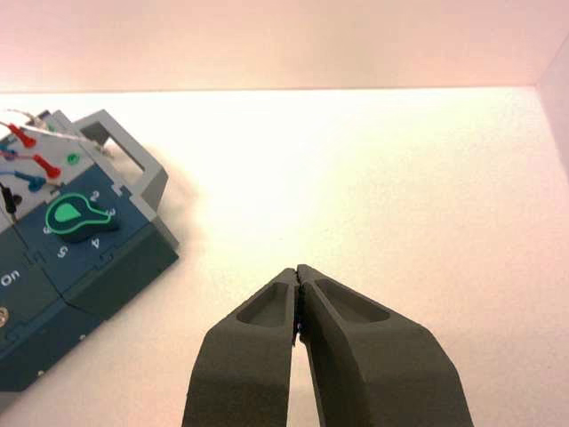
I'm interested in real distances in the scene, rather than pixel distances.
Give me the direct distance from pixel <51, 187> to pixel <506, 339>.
about 18.7 in
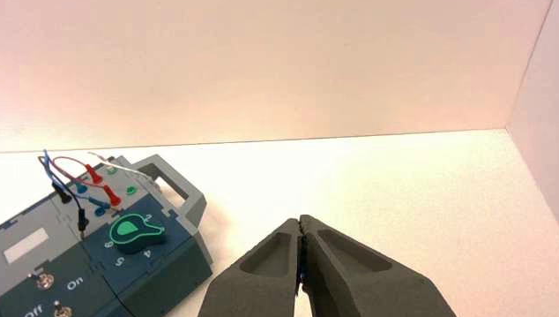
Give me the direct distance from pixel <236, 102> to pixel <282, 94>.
about 3.0 in
